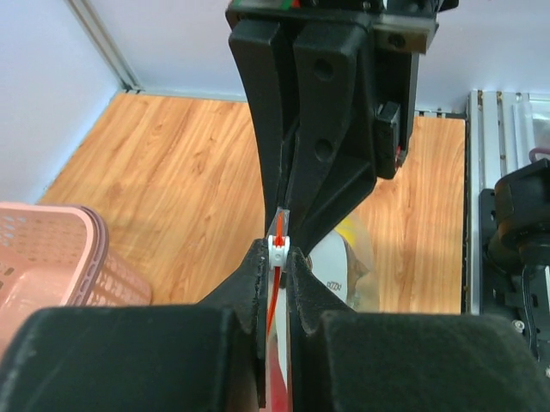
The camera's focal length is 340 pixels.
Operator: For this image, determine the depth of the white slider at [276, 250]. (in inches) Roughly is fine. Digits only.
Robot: 5
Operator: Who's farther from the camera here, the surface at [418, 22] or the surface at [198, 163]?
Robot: surface at [198, 163]
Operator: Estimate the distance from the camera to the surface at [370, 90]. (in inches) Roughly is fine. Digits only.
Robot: 5
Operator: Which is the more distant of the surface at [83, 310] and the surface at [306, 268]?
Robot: surface at [306, 268]
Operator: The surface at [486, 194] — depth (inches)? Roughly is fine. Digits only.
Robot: 19
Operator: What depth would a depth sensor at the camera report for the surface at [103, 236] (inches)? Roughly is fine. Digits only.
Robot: 13
